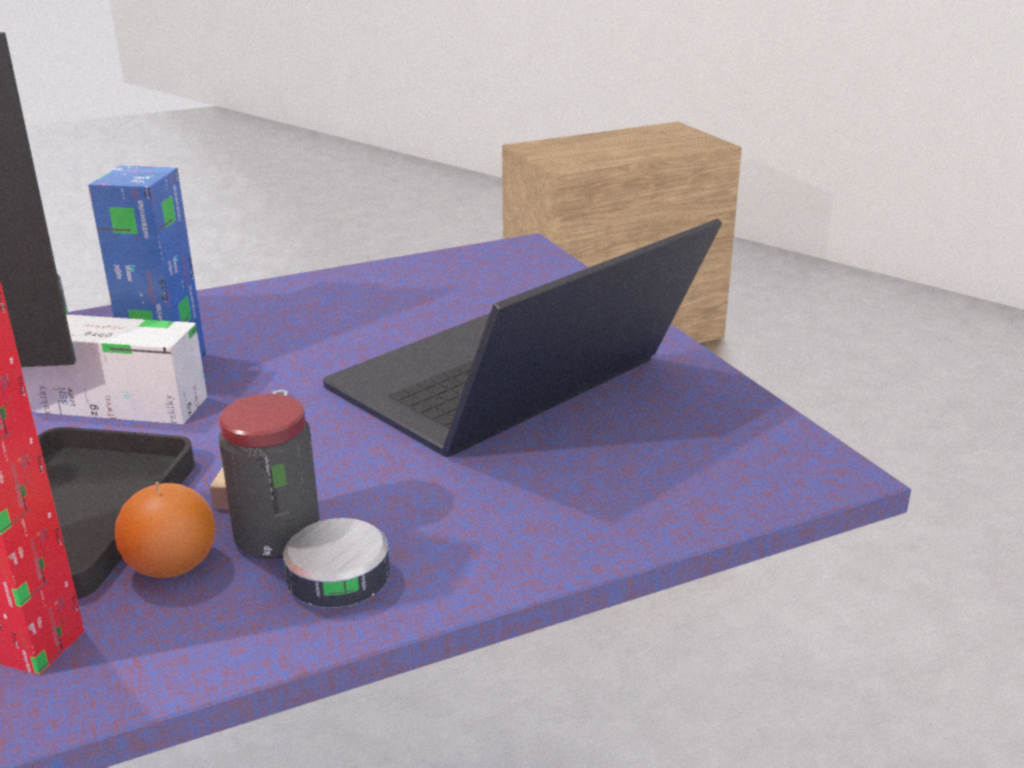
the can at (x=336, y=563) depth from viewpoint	87.0 cm.
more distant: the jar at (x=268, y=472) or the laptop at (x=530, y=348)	The laptop.
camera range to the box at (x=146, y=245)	115.7 cm.
